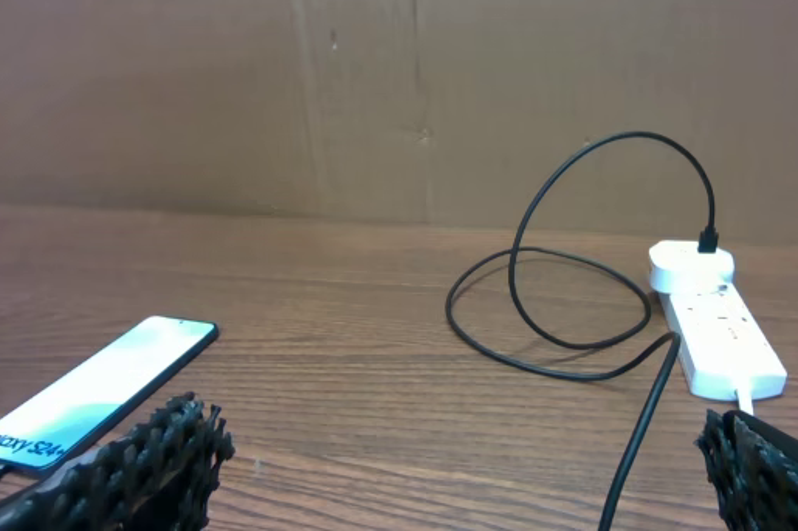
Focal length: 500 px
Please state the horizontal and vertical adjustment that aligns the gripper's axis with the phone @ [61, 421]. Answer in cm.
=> Left: 27.9 cm / down: 17.5 cm.
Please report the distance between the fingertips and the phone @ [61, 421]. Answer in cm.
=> 37.8 cm.
